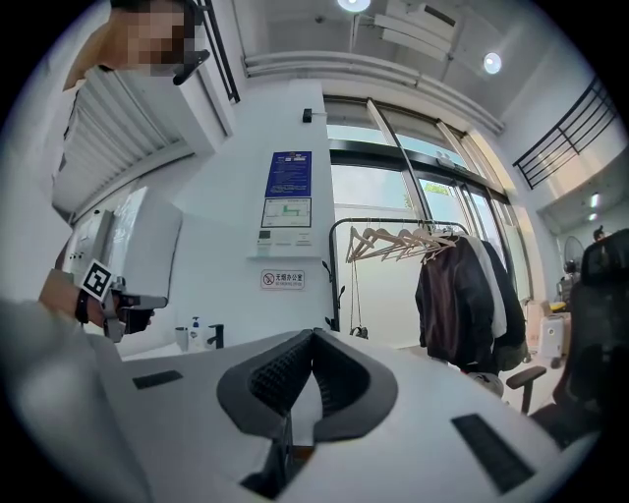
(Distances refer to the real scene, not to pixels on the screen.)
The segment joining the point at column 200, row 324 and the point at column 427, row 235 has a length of 128.5cm.
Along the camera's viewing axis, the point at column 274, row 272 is 82.4cm out.
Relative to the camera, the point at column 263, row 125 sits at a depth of 117.9cm.
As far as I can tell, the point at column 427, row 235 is 64.9cm from the camera.
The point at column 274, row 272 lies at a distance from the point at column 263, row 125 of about 149.5cm.
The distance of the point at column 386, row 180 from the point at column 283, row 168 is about 120.2cm.
